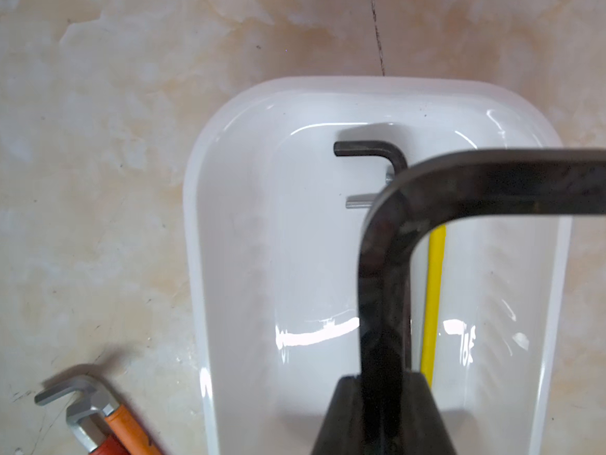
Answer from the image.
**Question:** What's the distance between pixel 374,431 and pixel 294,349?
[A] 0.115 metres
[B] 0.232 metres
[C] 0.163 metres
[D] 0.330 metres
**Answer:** [C]

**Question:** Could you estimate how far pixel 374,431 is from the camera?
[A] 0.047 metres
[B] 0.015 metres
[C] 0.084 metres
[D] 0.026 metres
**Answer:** [C]

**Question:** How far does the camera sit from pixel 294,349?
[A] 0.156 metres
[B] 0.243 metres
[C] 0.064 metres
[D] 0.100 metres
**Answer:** [B]

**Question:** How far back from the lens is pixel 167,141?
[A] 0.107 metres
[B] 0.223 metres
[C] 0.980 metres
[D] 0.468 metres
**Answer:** [B]

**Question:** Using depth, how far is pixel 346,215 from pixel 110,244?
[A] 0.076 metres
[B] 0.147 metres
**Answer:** [B]

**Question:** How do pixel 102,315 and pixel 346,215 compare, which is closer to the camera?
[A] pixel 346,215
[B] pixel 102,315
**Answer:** [A]

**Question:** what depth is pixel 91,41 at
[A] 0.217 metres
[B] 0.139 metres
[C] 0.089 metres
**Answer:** [A]

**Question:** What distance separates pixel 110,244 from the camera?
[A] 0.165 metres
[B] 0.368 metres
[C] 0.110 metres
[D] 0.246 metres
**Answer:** [D]

